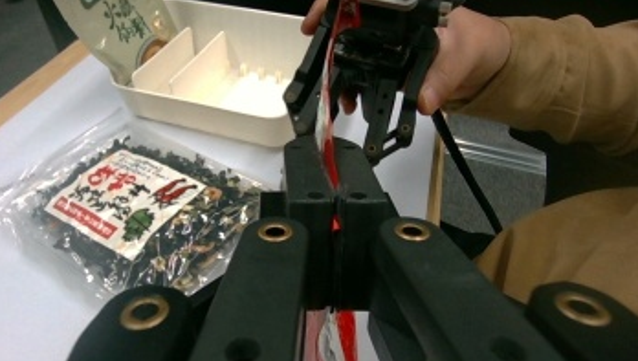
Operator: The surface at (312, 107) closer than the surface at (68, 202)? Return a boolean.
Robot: True
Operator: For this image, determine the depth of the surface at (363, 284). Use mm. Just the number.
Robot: 90
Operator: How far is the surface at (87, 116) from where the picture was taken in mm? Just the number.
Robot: 475
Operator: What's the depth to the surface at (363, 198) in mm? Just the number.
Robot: 89
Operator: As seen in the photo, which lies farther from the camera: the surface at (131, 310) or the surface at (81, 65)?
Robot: surface at (81, 65)
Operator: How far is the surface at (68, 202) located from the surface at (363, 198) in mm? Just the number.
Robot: 362
